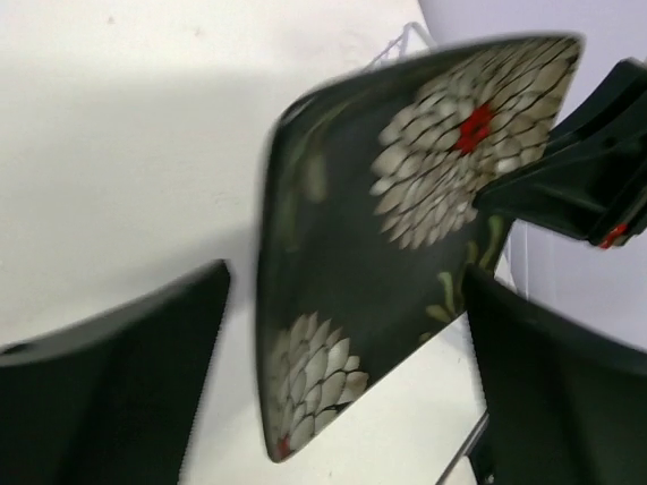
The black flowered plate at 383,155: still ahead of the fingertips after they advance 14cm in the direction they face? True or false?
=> False
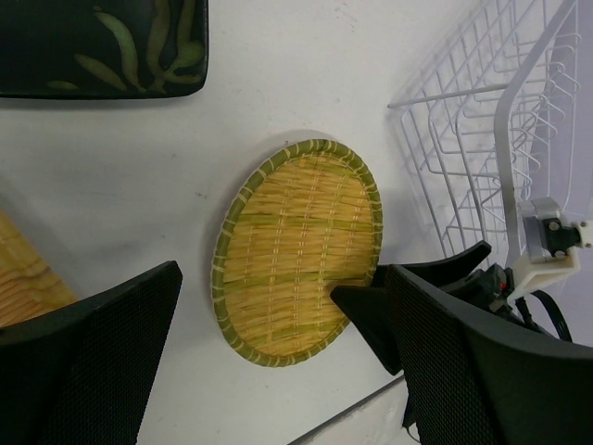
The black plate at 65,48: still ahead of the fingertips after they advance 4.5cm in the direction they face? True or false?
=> True
